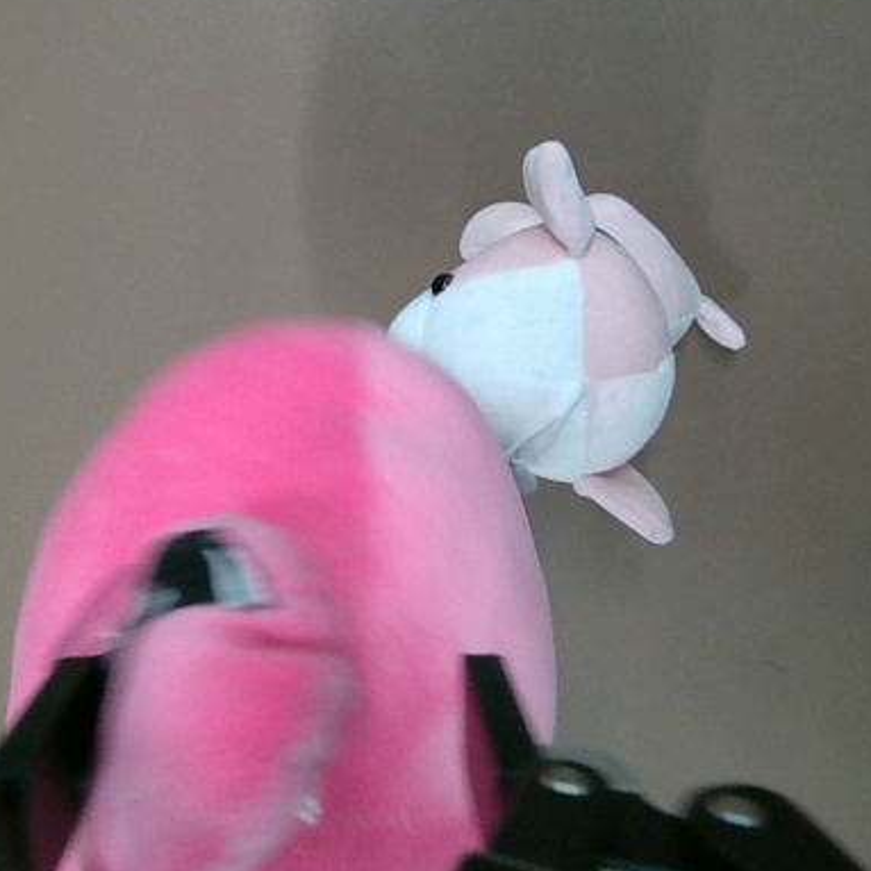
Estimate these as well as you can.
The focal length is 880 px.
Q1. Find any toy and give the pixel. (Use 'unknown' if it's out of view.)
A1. (380, 480)

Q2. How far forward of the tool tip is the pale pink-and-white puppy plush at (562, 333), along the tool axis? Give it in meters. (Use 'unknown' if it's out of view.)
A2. 0.171

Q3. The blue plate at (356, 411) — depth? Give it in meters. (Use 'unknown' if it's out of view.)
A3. unknown

